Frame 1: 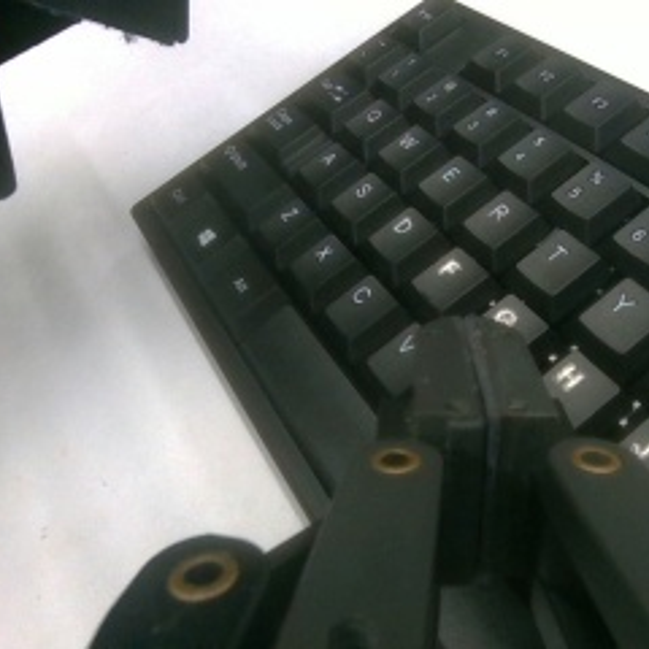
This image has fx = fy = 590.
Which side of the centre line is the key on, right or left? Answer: right
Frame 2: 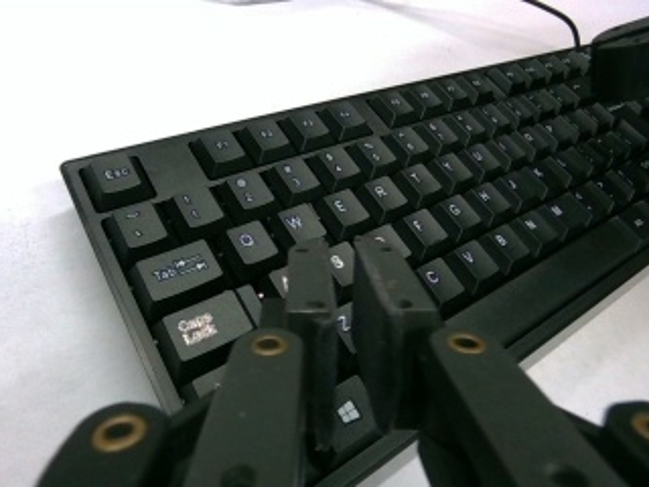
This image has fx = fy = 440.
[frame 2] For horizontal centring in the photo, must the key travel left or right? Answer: right
